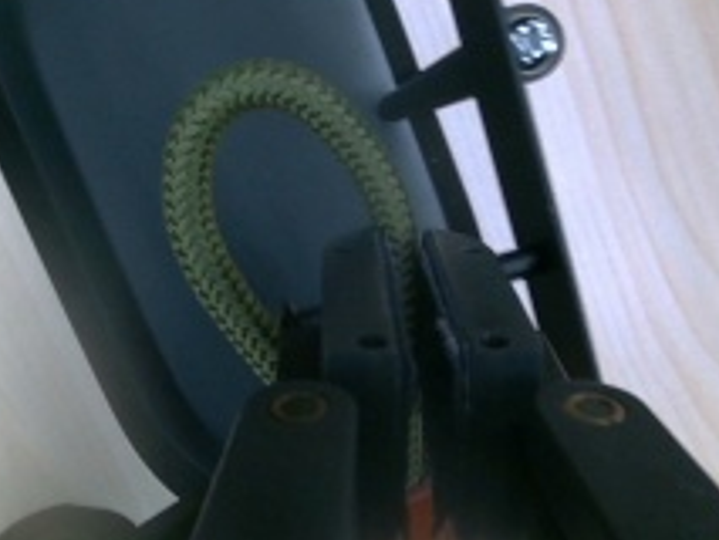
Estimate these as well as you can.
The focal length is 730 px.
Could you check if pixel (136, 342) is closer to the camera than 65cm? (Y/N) Y
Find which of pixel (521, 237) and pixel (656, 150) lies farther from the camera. pixel (656, 150)
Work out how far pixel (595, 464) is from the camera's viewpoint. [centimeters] approx. 6.4cm
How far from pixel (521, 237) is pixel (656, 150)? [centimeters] approx. 23.1cm
